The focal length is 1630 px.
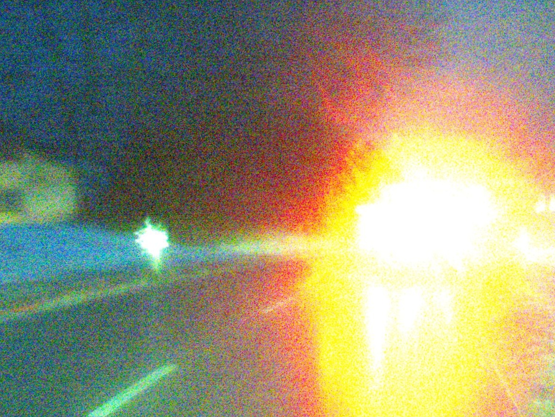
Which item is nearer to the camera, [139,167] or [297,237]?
[139,167]

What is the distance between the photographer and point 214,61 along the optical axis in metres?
51.9

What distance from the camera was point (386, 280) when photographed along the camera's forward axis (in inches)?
1322

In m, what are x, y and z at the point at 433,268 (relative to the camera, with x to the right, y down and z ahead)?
(3.20, 1.21, 33.40)

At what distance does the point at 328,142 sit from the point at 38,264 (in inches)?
1347

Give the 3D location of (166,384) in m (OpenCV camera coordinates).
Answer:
(-0.96, 1.52, 14.24)

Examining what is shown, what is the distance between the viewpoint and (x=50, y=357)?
53.7 ft

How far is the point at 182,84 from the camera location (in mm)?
51914

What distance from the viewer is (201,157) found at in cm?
5256

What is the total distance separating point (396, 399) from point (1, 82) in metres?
48.8

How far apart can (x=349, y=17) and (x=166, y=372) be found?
50854 millimetres

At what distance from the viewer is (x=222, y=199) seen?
52529 mm

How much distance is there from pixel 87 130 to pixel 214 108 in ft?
24.1

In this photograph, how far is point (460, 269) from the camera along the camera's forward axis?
33441mm

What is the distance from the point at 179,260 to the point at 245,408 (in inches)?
888

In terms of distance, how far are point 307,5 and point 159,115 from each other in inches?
419

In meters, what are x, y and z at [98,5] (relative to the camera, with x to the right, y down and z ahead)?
(-6.29, -7.11, 58.04)

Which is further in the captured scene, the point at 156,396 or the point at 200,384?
the point at 200,384

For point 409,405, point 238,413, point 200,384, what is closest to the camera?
point 238,413

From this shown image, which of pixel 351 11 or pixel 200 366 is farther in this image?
pixel 351 11

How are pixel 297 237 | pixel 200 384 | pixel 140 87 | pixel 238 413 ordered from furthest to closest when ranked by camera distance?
1. pixel 297 237
2. pixel 140 87
3. pixel 200 384
4. pixel 238 413

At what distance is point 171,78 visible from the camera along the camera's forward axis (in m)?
51.9

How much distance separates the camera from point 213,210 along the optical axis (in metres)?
52.9
